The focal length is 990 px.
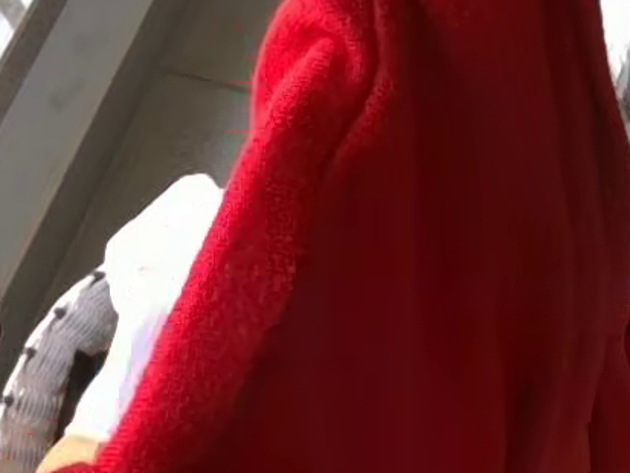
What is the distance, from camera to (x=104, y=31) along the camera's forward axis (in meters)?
1.14

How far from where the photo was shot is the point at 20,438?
0.74 meters

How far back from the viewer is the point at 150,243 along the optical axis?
2.432ft

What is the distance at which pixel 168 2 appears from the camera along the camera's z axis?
126.5cm

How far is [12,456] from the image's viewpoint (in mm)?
734

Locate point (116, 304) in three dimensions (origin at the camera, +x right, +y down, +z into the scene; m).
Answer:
(-0.149, 0.052, 0.733)

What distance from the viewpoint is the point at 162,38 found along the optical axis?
1.27 m

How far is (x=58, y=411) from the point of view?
78.0 cm

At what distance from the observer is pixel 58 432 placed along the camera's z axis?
0.78 meters

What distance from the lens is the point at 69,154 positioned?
1134 millimetres
